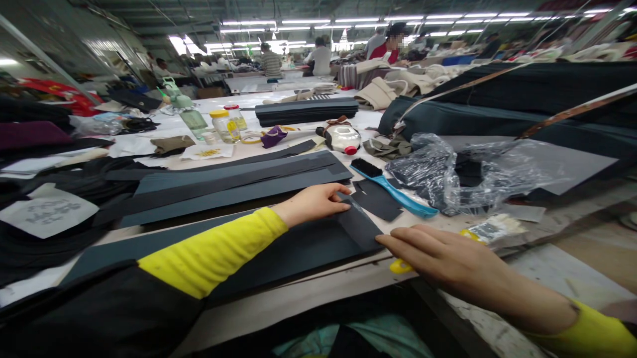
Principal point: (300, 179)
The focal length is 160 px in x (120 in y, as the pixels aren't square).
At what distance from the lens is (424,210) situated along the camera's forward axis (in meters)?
0.283

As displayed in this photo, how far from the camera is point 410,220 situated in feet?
0.936

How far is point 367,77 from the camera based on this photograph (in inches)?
45.14

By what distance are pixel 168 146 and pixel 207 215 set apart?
1.527 feet

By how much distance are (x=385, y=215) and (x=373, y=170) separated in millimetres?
140

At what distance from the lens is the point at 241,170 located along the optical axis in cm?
36.1

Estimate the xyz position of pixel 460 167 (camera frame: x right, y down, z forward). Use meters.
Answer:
(0.354, -0.036, 0.346)

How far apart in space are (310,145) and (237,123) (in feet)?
1.276

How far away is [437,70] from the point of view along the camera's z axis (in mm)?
1033

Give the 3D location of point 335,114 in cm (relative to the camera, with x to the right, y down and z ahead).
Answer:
(15.5, -39.1, 70.0)

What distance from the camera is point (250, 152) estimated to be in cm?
52.9

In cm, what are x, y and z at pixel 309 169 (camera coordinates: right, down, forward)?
(2.1, -3.3, 36.1)

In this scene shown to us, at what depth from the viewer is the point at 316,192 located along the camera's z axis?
0.209m

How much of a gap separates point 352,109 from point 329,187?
66.2cm

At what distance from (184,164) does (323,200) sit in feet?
1.621

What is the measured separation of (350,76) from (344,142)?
1427 millimetres

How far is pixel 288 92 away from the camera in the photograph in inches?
55.91

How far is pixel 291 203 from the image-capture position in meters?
0.190
